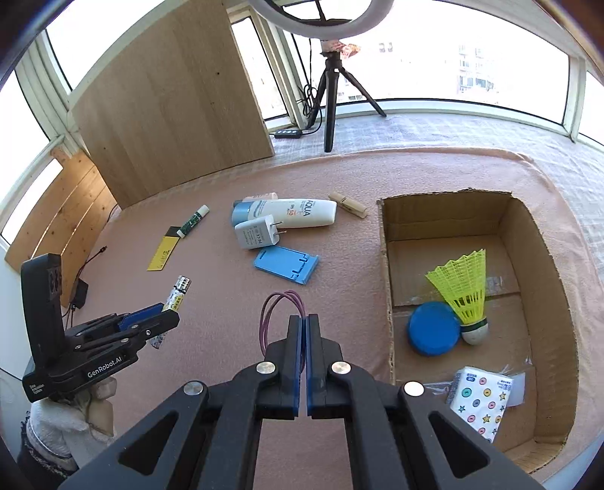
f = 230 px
Q1. The spot at [427, 267] is it farther from camera than the spot at [428, 336]? Write 1 for yes and 0 for no.
A1. 1

Q2. Determine the distance from the spot at [427, 267] to the spot at [428, 336].
A2. 8 centimetres

Q3. what depth is the spot at [496, 180] at
A3. 26 centimetres

Q4. I want to know how far the spot at [471, 305] is from the camera.
A4. 16 centimetres

Q5. How far away does the spot at [477, 373] sit from the point where this was shot?
A5. 13 centimetres

Q6. does the spot at [475, 264] sit closer to the lens than the spot at [422, 213] does
Write 1 for yes and 0 for no.
A6. 1

